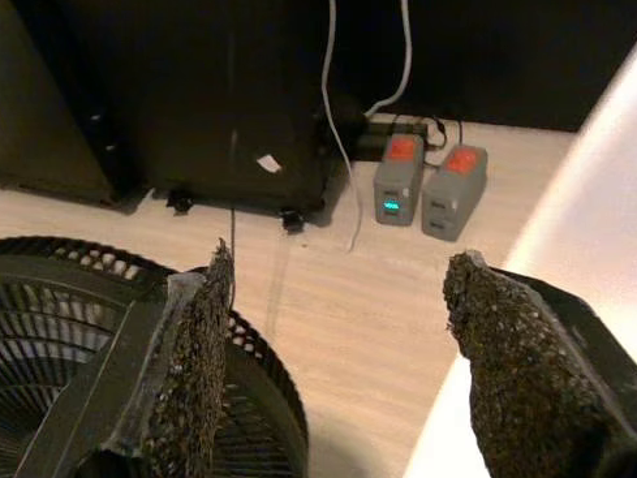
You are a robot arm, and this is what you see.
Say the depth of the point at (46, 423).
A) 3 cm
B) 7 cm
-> B
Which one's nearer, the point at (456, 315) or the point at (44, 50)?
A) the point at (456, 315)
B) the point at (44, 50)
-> A
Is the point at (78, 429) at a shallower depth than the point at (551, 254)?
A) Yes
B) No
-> A
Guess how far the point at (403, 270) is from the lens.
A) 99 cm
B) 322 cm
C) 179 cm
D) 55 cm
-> A
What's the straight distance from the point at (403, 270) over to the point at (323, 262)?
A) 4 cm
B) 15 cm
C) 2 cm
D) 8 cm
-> B
